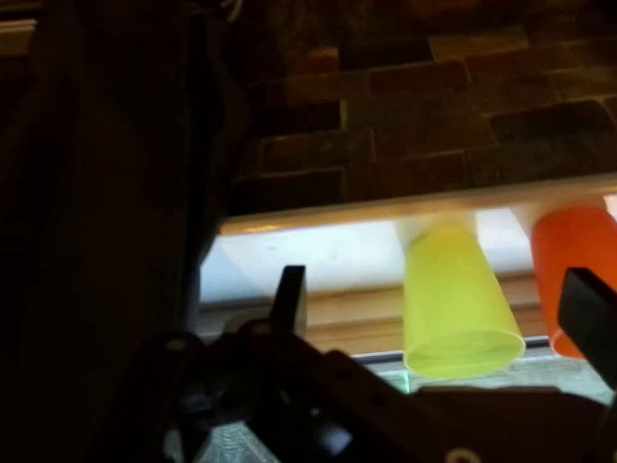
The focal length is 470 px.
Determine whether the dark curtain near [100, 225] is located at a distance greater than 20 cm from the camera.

Yes.

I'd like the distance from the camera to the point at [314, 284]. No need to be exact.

38 cm.

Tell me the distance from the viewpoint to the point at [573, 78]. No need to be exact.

42 cm.

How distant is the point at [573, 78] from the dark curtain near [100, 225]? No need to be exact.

41 cm.

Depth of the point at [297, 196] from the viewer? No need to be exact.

38 cm.

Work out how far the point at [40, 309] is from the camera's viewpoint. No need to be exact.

26 cm.

